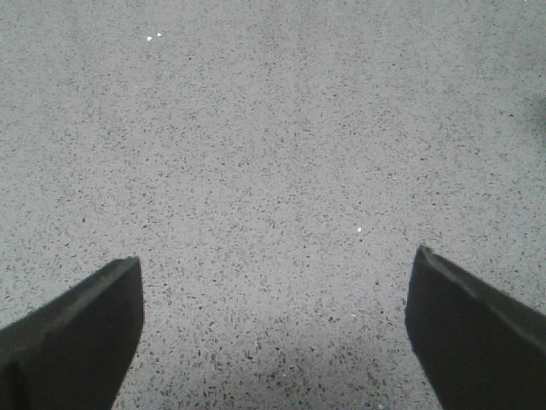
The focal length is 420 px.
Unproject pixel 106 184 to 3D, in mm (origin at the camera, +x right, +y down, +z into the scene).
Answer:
(-136, -2, 342)

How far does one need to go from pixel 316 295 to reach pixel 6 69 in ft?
1.27

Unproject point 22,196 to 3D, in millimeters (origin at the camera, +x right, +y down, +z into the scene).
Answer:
(-201, 8, 338)

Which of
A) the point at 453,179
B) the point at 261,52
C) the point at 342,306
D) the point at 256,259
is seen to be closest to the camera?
the point at 342,306

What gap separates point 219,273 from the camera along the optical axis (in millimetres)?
293

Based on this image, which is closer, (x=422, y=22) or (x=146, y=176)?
(x=146, y=176)

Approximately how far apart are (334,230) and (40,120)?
0.29 metres

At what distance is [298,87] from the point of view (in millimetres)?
399

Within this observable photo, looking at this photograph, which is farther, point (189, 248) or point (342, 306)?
point (189, 248)

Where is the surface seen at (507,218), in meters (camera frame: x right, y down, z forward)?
(0.172, 0.024, 0.311)

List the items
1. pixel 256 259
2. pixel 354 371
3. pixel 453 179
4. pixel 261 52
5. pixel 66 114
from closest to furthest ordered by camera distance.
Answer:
pixel 354 371
pixel 256 259
pixel 453 179
pixel 66 114
pixel 261 52

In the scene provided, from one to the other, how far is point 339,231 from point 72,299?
0.24 meters

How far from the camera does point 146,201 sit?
0.33 meters

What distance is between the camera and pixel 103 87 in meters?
0.41

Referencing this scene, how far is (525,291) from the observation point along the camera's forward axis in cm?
27.8

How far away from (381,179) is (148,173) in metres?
0.19

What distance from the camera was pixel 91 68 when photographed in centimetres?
42.6

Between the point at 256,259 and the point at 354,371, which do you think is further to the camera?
the point at 256,259

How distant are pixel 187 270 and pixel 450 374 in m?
0.23

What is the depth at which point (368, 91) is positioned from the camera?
39.2 cm

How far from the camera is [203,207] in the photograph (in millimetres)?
325

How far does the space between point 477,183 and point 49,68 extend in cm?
41.6

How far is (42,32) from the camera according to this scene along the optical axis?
464 mm
